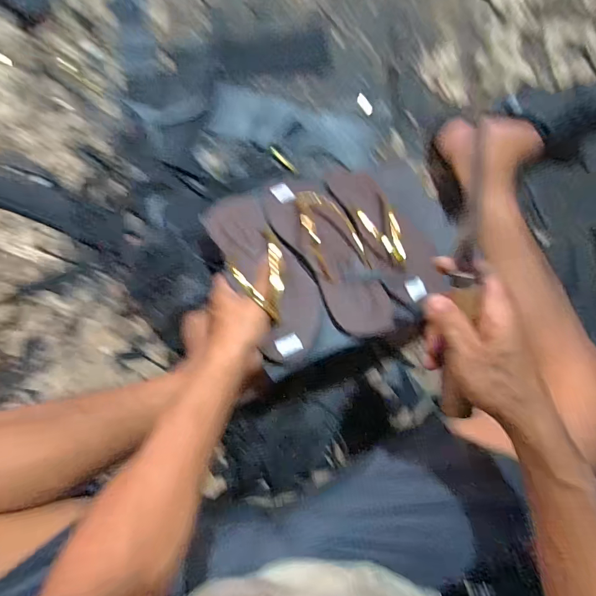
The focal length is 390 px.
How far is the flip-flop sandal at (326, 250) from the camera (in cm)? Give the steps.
Edges: (279, 183), (382, 335)
Real size ≈ 21.5 cm
Apparent size = √((382 - 279)² + (335 - 183)²) = 184 px
Distance = focal length × real size / apparent size = 390 × 21.5 / 184 = 45.6 cm
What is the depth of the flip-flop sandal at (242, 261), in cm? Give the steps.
Edges: (243, 193), (287, 361)
Real size ≈ 20.0 cm
Apparent size = √((287 - 243)² + (361 - 193)²) = 174 px
Distance = focal length × real size / apparent size = 390 × 20.0 / 174 = 44.8 cm
